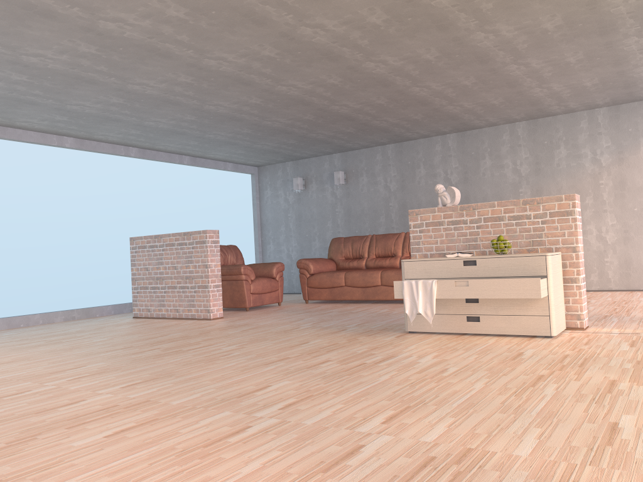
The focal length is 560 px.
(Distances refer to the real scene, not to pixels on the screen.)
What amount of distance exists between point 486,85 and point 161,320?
4.69 m

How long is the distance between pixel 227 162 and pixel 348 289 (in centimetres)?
383

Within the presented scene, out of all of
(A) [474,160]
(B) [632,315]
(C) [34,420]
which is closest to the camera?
(C) [34,420]

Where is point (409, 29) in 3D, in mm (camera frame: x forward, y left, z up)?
(4492, -712, 1710)

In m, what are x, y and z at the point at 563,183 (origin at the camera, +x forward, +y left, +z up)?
(7.76, -3.37, 0.80)

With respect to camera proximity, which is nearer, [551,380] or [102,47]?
[551,380]

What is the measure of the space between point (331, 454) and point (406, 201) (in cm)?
743

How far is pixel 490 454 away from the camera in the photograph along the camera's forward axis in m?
1.83

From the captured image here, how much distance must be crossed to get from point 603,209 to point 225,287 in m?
5.19

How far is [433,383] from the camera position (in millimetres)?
2845

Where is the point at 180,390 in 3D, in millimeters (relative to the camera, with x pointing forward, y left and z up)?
(2979, 754, -801)

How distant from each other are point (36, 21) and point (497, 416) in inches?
157

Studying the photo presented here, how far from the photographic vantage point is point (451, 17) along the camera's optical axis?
14.2ft

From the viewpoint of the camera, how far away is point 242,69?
5.23 metres

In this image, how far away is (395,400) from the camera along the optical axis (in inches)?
101

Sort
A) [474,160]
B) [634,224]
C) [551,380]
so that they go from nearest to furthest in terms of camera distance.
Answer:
1. [551,380]
2. [634,224]
3. [474,160]

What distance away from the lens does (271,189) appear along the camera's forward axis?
10.6 metres

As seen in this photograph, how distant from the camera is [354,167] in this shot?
962 cm

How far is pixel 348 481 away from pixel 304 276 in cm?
643

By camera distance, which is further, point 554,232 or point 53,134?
point 53,134

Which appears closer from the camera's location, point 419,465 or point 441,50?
point 419,465

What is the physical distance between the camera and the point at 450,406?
2409 mm

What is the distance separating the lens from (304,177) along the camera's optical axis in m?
10.2
